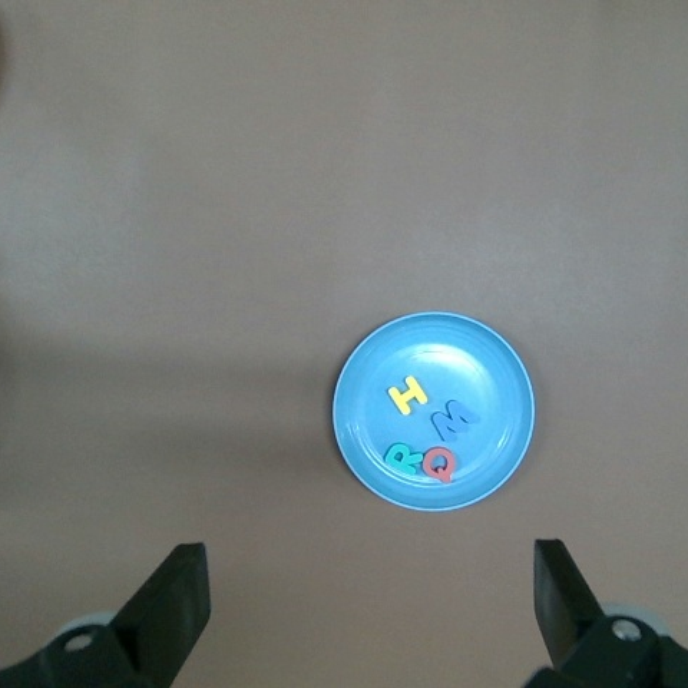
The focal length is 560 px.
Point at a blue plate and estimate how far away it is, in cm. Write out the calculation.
Position in the image: (432, 404)
Endpoints: (363, 482), (504, 341)
Apparent size = √((504 - 363)² + (482 - 341)²) = 199 px
True size ≈ 19.7 cm
Distance = focal length · true size / apparent size = 560 · 19.7 / 199 = 55.4 cm
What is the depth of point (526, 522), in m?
0.57
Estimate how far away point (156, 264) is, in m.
0.56
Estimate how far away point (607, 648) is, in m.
0.10
